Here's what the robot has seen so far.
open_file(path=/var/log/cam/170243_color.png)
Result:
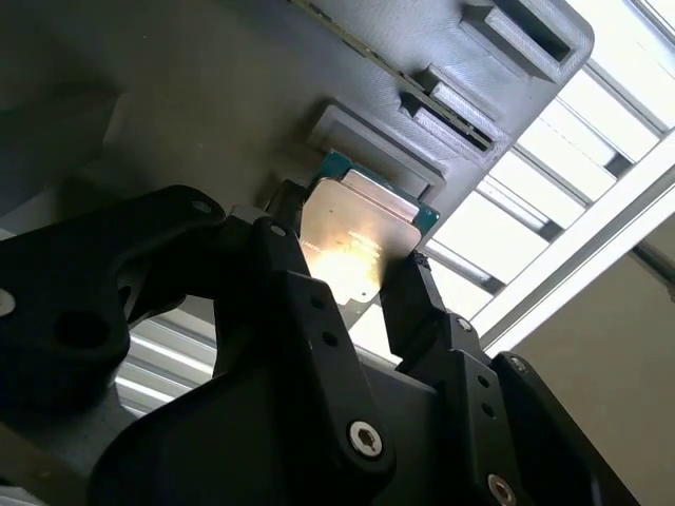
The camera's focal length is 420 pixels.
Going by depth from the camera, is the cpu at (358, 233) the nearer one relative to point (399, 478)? No.
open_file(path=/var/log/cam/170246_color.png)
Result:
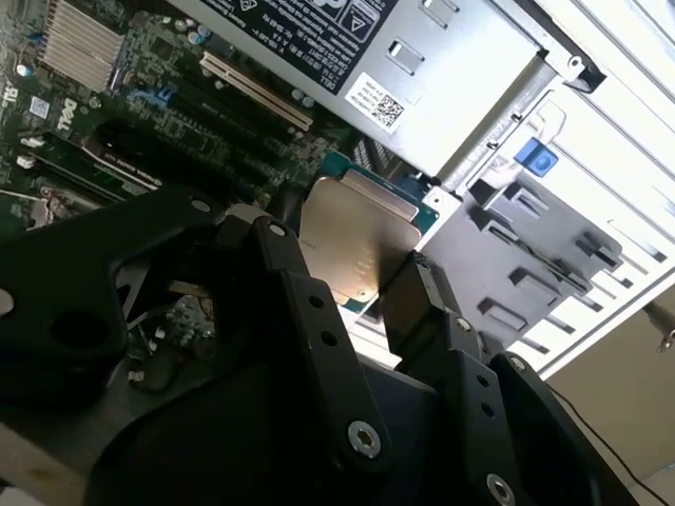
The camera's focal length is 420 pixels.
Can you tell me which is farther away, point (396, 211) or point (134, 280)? point (396, 211)
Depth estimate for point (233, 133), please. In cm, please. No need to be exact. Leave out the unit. 32
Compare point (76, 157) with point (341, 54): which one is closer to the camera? point (341, 54)
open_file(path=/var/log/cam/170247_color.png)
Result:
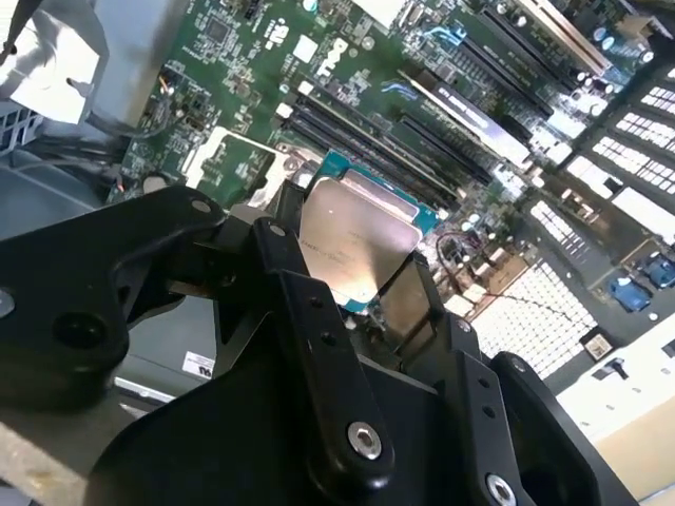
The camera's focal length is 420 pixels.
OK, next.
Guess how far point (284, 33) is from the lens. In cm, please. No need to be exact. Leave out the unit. 27
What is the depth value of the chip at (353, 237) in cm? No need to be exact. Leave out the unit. 14
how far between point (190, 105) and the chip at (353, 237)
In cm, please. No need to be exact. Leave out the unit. 21
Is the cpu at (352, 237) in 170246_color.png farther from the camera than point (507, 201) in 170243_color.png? No.
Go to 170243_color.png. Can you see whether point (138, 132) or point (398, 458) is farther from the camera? point (138, 132)
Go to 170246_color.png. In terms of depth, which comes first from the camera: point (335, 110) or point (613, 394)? point (335, 110)
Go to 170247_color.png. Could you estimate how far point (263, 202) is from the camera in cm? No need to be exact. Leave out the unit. 33
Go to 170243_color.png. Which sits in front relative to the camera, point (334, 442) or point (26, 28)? point (334, 442)
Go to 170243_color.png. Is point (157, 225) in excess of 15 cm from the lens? No.
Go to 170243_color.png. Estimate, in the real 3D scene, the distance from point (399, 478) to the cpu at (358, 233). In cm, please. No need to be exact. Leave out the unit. 9
